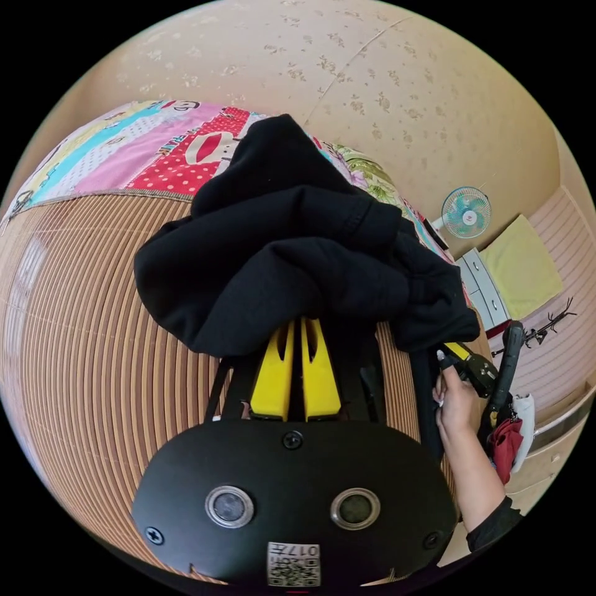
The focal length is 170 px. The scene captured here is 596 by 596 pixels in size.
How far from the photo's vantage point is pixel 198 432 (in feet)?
0.15

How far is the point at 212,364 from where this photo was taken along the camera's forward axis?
0.12 m

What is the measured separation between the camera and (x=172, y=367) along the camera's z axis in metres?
0.11

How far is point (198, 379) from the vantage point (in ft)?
0.37

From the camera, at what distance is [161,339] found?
110 millimetres

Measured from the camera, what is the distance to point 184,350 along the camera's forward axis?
0.384 ft

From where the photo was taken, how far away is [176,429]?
89 millimetres
